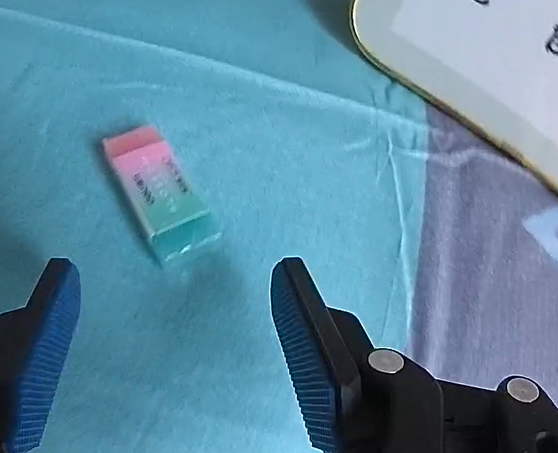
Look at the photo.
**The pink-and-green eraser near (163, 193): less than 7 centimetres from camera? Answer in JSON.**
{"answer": false}

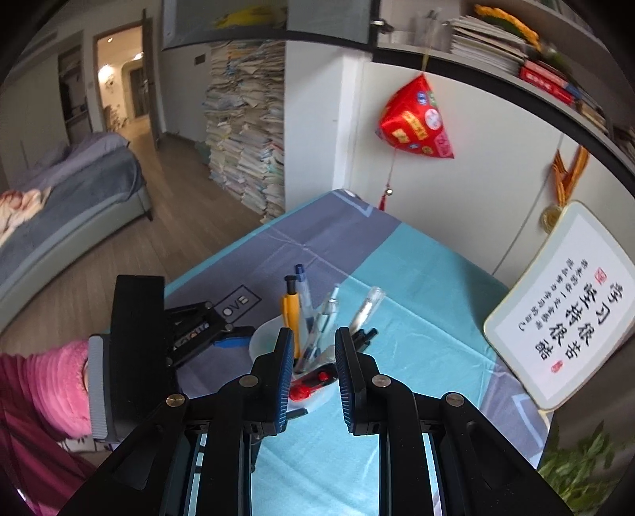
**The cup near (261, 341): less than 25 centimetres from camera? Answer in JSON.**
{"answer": true}

